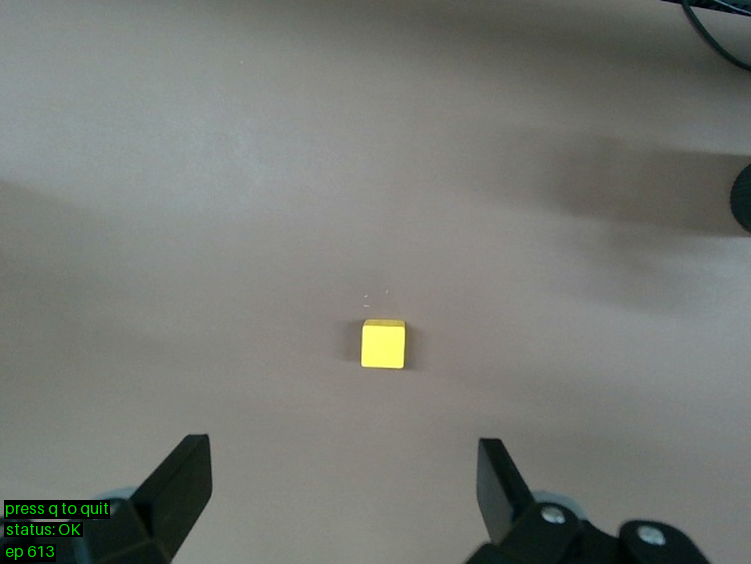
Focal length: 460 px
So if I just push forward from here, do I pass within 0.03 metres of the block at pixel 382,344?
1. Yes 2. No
2
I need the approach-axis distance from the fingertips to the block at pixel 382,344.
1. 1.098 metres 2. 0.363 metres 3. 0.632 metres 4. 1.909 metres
2
